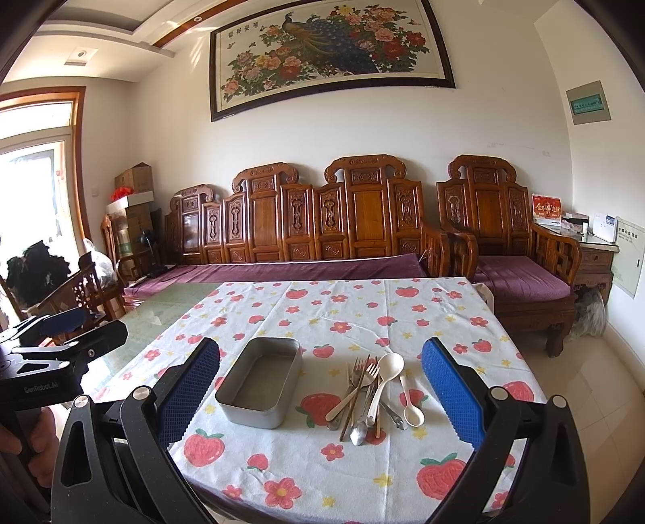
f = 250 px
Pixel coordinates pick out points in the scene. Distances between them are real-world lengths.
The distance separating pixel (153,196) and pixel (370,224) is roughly 2.0 m.
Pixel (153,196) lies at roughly 1.9 m from the camera.
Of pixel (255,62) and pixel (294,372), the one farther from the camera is pixel (255,62).
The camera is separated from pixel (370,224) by 1.5 m.
